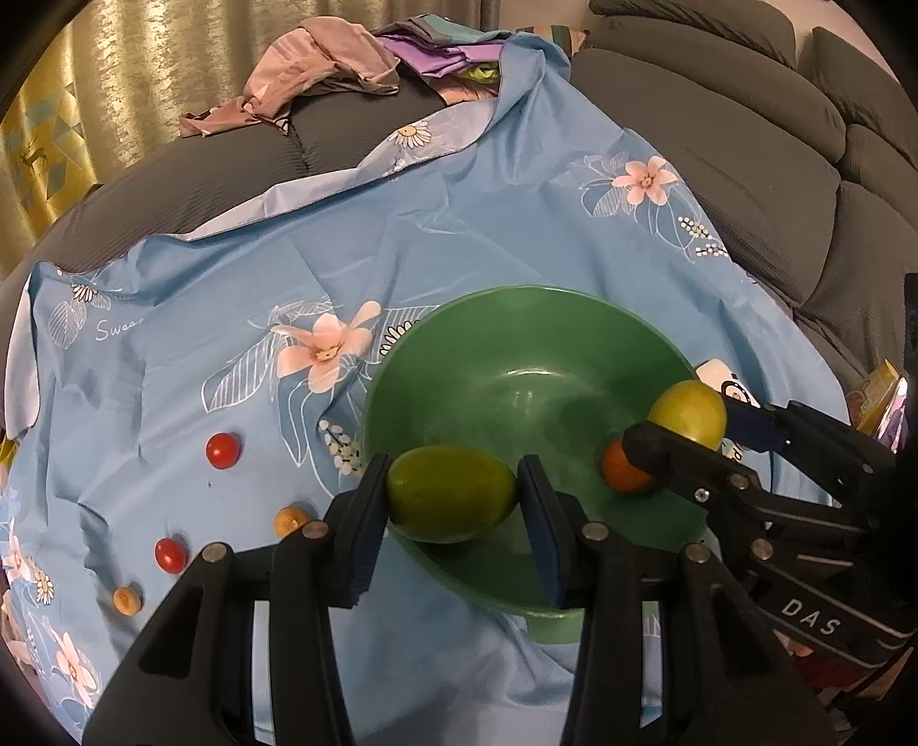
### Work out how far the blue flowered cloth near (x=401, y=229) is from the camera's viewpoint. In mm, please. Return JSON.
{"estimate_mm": 389}

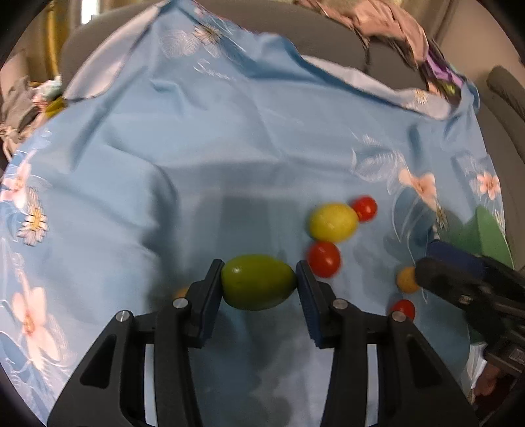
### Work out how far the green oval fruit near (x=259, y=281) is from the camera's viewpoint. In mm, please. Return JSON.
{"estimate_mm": 98}

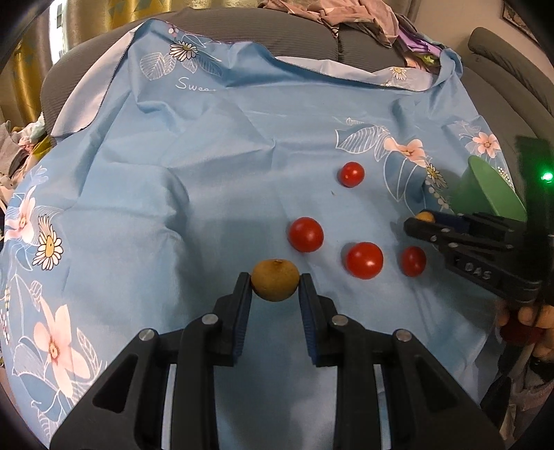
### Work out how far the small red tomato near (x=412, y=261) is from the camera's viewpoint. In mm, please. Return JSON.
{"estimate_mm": 165}

